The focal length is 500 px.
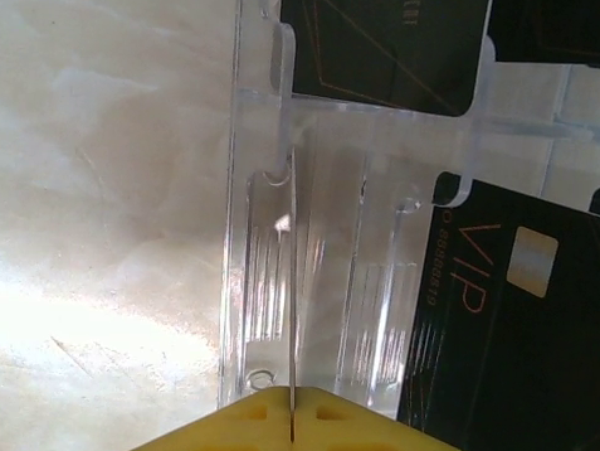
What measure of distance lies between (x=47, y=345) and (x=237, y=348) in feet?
0.160

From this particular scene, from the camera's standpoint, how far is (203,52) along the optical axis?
4.38 inches

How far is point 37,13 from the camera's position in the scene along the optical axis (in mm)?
101

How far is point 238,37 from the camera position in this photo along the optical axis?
0.368 ft

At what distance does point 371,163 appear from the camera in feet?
0.422

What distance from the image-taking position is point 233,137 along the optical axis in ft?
0.390

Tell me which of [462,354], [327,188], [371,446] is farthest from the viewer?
[327,188]

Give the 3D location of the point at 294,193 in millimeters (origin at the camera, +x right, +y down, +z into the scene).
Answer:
(-1, -8, 127)

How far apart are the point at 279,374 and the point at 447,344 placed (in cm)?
5.4

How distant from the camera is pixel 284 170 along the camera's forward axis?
124 mm

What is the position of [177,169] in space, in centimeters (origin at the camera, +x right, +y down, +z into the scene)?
(-2.9, -1.3, 11.8)

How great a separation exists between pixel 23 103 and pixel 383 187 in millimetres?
87

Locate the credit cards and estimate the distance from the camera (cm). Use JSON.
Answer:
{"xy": [555, 358], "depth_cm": 8.6}

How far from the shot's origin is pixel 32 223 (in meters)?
0.114

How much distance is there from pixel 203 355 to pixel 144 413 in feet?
0.078

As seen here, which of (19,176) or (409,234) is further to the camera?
(409,234)

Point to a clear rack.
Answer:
[316, 232]

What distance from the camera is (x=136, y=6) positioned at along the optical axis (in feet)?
0.345

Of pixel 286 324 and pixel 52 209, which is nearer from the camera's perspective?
pixel 52 209
